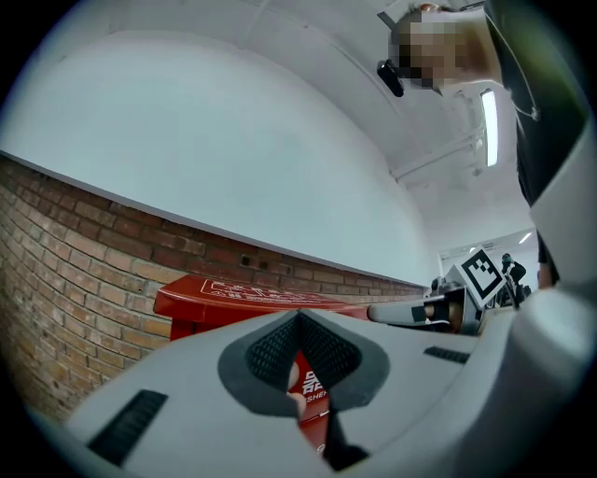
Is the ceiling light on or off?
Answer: The ceiling light is on.
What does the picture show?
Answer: A fisheye view past a light-coloured gripper with dark pads shows a red object with white lettering, a brick and white wall, and a person with a blurred face.
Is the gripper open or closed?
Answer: Nearly closed, tips close together.
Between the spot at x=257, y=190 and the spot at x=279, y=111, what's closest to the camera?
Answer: spot at x=257, y=190
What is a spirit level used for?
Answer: A spirit level is used to check whether a surface is perfectly horizontal or vertical.
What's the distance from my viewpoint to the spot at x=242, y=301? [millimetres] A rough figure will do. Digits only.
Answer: 158
